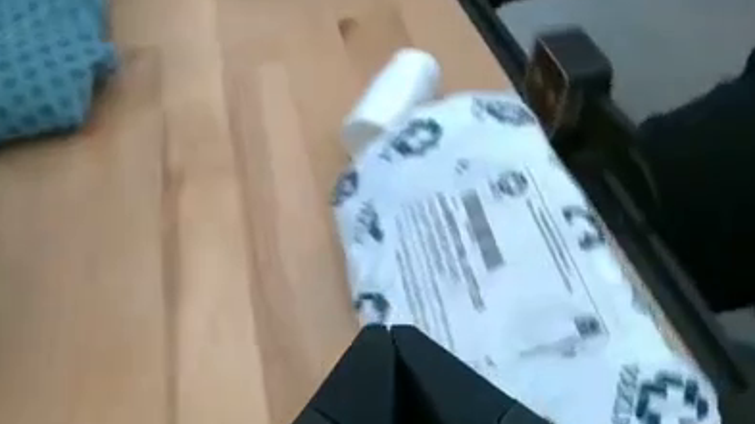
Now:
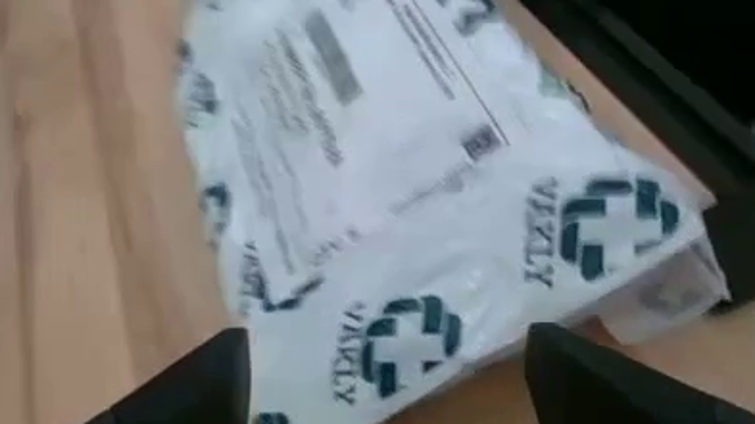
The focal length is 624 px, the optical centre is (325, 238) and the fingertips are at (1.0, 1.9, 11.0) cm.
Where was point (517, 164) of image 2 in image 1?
[614, 350]
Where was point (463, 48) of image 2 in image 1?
[581, 258]
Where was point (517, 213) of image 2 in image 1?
[612, 383]
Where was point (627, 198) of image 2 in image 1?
[679, 391]
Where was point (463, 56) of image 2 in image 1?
[581, 263]
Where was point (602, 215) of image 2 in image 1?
[663, 398]
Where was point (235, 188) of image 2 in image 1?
[393, 301]
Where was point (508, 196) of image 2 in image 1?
[606, 369]
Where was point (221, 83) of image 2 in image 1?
[386, 217]
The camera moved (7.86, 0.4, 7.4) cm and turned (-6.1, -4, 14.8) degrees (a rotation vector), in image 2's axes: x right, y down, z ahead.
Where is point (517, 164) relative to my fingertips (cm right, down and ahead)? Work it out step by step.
In image 1: (614, 350)
Lens distortion: small
Without the rotation = (614, 350) rotated by (6.1, 4, -14.8) degrees = (677, 201)
Disparity in x = 677 - 517 = 160 px
Pixels from centre = 677 - 325 = 352 px
Depth = (focal length * move right - pixels from centre * move ahead) / disparity = (624 * 7.86 - 352 * 7.4) / 160 = (4904.64 - 2604.8) / 160 = 2299.84 / 160 = 14.4 cm
Right of the camera = (x - centre x) * depth / focal length = (517 - 325) * 14.4 / 624 = 4.4 cm
Down from the camera = (y - centre y) * depth / focal length = (164 - 238) * 14.4 / 624 = -1.7 cm
Offset = (right, down, depth) - fingertips = (4.4, -1.7, 14.4) - (1.0, 1.9, 11.0) = (3.4, -3.6, 3.4) cm
Between the fingers? no
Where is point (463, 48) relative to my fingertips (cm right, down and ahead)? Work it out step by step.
In image 1: (581, 258)
Lens distortion: small
Without the rotation = (581, 258) rotated by (6.1, 4, -14.8) degrees = (623, 117)
Disparity in x = 623 - 463 = 160 px
Pixels from centre = 623 - 325 = 298 px
Depth = (focal length * move right - pixels from centre * move ahead) / disparity = (624 * 7.86 - 298 * 7.4) / 160 = (4904.64 - 2205.2) / 160 = 2699.44 / 160 = 16.9 cm
Right of the camera = (x - centre x) * depth / focal length = (463 - 325) * 16.9 / 624 = 3.7 cm
Down from the camera = (y - centre y) * depth / focal length = (48 - 238) * 16.9 / 624 = -5.1 cm
Offset = (right, down, depth) - fingertips = (3.7, -5.1, 16.9) - (1.0, 1.9, 11.0) = (2.7, -7.0, 5.9) cm
Between the fingers? no
